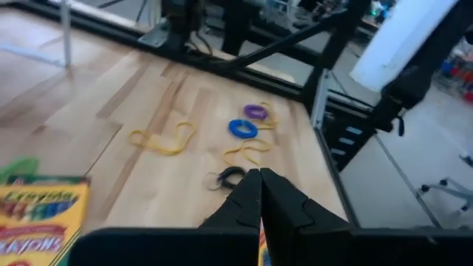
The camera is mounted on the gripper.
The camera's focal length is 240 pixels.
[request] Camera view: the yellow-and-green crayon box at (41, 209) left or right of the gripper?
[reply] left
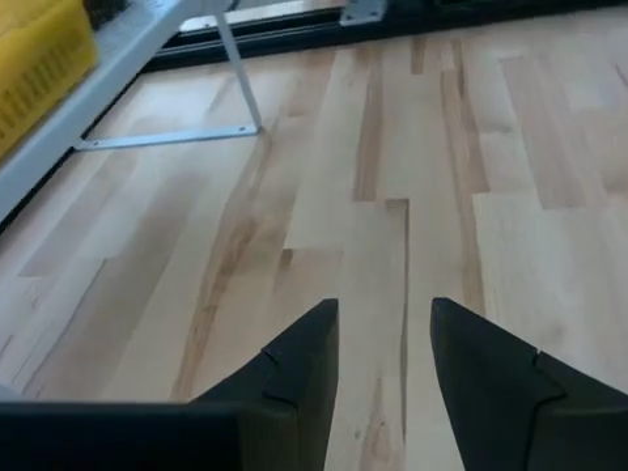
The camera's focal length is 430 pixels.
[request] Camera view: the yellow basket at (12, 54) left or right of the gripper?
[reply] left
